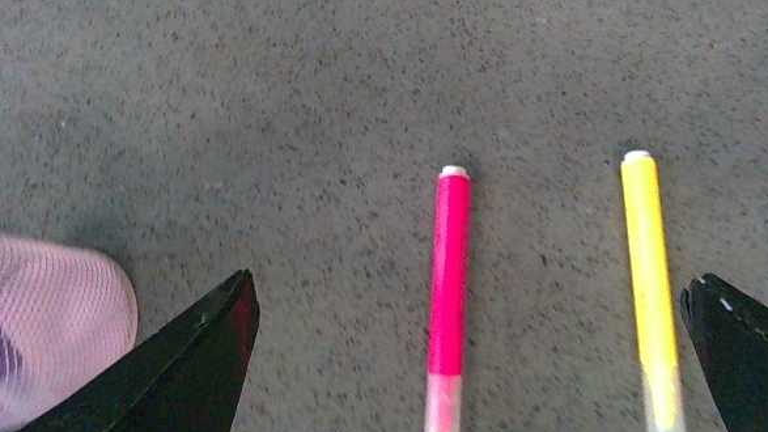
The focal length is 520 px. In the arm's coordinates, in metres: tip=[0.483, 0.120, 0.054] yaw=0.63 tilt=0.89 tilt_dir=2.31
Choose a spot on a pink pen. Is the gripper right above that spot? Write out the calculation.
Pink pen: at (449, 296)
Going straight down, the gripper lands at: (475, 334)
Error right in the picture ≈ -0.011 m
Error up in the picture ≈ 0.015 m
Picture right, in the arm's axes = (cos(yaw), sin(yaw)) = (cos(0.63), sin(0.63)) = (0.808, 0.589)
Picture up, in the arm's axes = (-sin(yaw), cos(yaw)) = (-0.589, 0.808)
Move = error right × picture right + error up × picture up = -0.011 × (0.808, 0.589) + 0.015 × (-0.589, 0.808) = (-0.018, 0.006) m
New position = tip + move = (0.483, 0.120) + (-0.018, 0.006) = (0.465, 0.126) m
Length of the move = √((-0.018)² + 0.006²) = 0.019 m
Lined up (within 0.02 m)? 0.019 < 0.02, so yes
